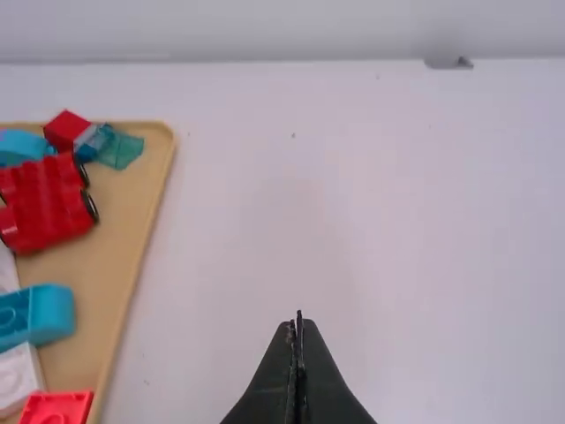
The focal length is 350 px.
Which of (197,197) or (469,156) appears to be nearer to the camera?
(197,197)

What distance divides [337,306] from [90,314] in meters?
0.166

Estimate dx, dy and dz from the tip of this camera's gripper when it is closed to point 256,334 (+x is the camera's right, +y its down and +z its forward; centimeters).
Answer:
(-2.2, 4.3, 12.9)

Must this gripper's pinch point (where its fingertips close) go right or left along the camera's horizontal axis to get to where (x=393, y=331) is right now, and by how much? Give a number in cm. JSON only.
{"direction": "right", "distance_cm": 6.7}

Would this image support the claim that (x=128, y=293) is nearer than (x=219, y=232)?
Yes

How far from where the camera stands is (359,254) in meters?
0.266

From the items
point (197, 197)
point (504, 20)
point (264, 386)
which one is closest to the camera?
point (264, 386)

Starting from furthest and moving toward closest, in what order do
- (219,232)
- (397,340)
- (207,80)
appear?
(207,80), (219,232), (397,340)

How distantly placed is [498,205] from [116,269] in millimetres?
318

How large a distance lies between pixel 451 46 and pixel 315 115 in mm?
276

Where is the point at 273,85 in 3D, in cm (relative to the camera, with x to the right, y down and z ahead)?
(-2.1, -16.5, 43.6)

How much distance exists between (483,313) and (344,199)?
0.137m

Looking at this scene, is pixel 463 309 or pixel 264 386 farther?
pixel 463 309

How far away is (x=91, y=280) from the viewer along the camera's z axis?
24.4cm

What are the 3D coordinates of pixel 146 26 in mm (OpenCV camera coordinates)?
(-196, -259, 467)

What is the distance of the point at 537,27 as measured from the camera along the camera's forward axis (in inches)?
19.51

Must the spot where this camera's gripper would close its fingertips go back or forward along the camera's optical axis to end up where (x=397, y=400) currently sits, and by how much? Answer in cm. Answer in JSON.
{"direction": "forward", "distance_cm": 10.4}

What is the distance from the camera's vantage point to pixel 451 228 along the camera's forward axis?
0.932ft

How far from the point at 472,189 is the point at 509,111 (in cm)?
16.1

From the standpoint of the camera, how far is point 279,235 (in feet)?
0.910

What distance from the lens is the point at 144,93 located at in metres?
0.420

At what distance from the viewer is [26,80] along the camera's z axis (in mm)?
436

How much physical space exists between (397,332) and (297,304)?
68 millimetres

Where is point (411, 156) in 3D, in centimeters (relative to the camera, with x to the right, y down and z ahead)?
(12.2, -5.9, 34.5)

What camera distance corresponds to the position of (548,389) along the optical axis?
0.666 feet

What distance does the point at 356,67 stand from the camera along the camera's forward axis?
0.473 m

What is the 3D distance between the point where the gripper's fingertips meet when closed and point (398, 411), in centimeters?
14.1
